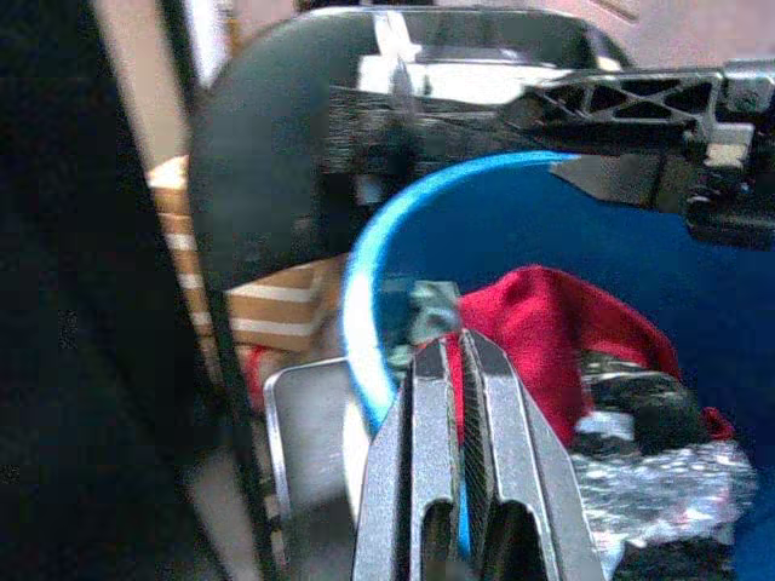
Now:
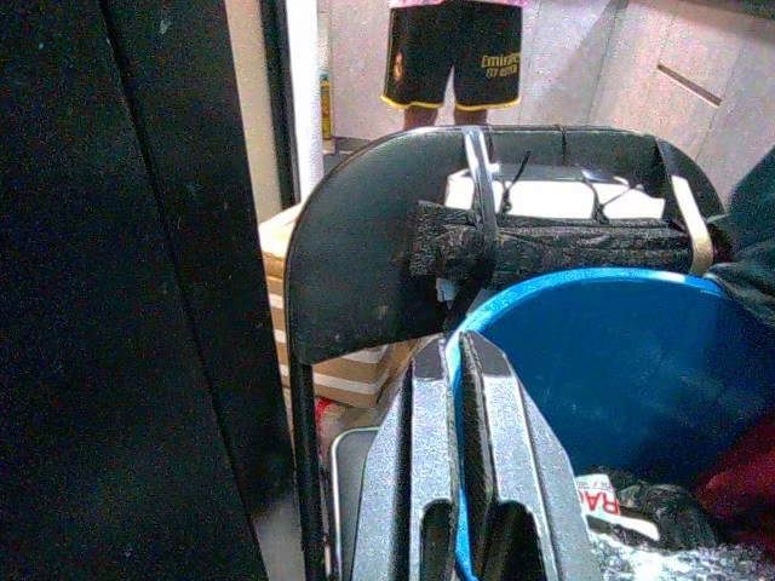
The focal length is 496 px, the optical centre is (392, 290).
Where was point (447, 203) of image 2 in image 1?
[361, 87]
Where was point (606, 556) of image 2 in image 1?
hidden
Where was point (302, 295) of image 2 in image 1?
[206, 210]
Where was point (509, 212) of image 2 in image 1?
[429, 95]
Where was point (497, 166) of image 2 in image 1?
[415, 47]
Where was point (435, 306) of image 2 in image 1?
[358, 213]
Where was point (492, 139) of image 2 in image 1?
[407, 20]
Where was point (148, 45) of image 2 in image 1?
out of view
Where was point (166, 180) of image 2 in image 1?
out of view
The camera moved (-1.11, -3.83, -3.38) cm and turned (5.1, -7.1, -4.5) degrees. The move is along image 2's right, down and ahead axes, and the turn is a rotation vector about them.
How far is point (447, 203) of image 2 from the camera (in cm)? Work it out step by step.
Match in image 1: (361, 87)
Lens distortion: small
Without the rotation = (361, 87) rotated by (-5.1, 7.1, 4.5) degrees = (436, 137)
Disparity in y = 137 − 203 = -66 px
Pixels from centre = 137 − 290 = -153 px
Depth = (focal length × move down − pixels from centre × move ahead) ÷ disparity = (496 × (-3.83) − (-153) × (-3.38)) ÷ (-66) = (-1899.68 − 517.14) ÷ (-66) = -2416.82 ÷ (-66) = 36.6 cm
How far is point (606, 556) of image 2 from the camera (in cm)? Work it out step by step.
Match in image 1: hidden, so can't triangulate
Depth ≈ 35.3 cm
